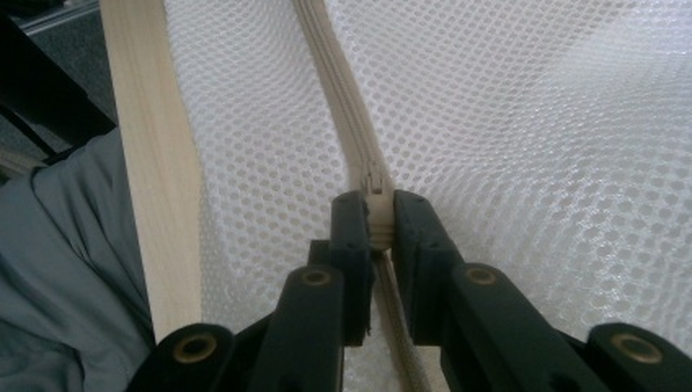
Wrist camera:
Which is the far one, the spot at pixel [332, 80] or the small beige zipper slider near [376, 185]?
The spot at pixel [332, 80] lies farther out.
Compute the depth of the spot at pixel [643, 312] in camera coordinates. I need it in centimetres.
Maybe 11.0 centimetres.
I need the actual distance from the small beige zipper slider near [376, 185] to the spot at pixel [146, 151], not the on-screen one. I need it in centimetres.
Around 12.2 centimetres, point to point.
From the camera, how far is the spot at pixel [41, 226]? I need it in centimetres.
Approximately 22.1 centimetres.
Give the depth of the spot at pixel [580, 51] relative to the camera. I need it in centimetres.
14.7 centimetres, roughly.
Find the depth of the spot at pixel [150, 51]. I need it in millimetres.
I'd say 179 millimetres.
